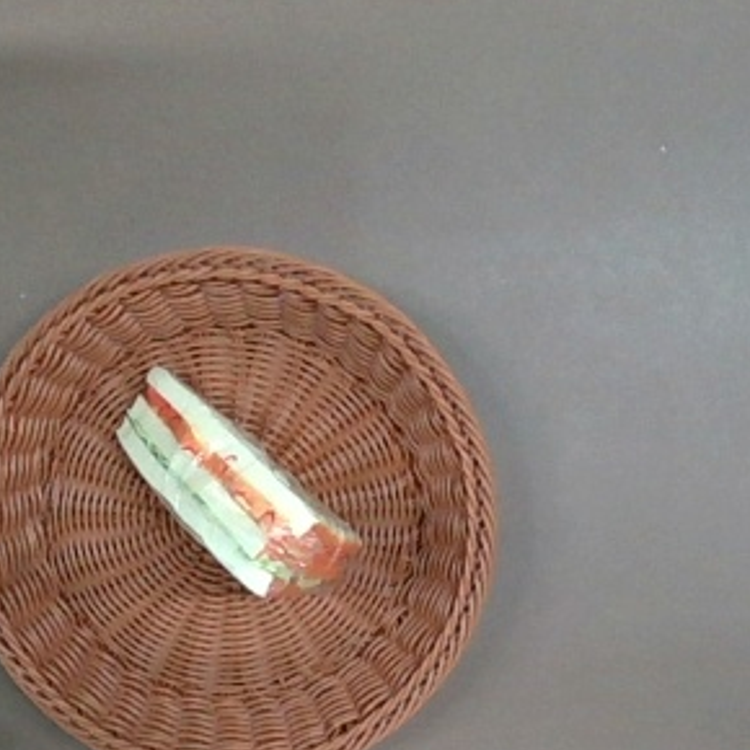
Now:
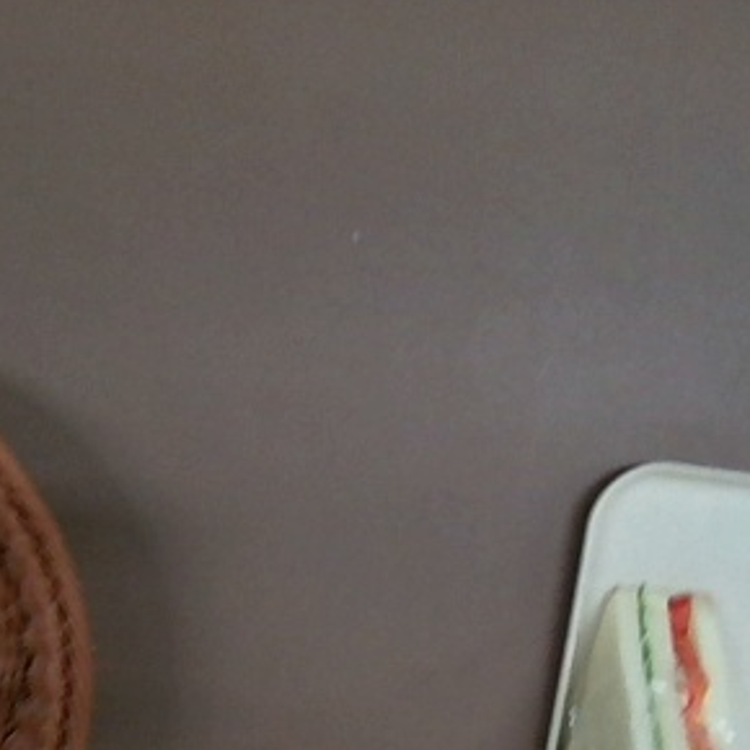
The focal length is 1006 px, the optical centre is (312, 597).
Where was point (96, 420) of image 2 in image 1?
[461, 318]
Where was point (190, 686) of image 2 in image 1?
[543, 532]
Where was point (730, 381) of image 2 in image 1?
out of view
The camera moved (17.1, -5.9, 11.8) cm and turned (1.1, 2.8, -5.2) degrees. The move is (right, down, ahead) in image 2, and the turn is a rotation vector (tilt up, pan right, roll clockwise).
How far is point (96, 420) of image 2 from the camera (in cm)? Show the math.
In image 1: (461, 318)
Lens distortion: small
With the camera's turn undone = (461, 318) rotated by (-1.1, -2.8, 5.2) degrees = (434, 353)
Parallax in x = 434 − 96 = 338 px
Pixels from centre = 434 − 312 = 122 px
Depth = (focal length × move right − pixels from centre × move ahead) / parallax = (1006 × 17.1 − 122 × 11.8) / 338 = (17202.6 − 1439.6) / 338 = 15763 / 338 = 46.6 cm
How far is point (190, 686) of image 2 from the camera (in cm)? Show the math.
In image 1: (543, 532)
Lens distortion: small
With the camera's turn undone = (543, 532) rotated by (-1.1, -2.8, 5.2) degrees = (496, 571)
Parallax in x = 496 − 190 = 306 px
Pixels from centre = 496 − 312 = 184 px
Depth = (focal length × move right − pixels from centre × move ahead) / parallax = (1006 × 17.1 − 184 × 11.8) / 306 = (17202.6 − 2171.2) / 306 = 15031.4 / 306 = 49.1 cm
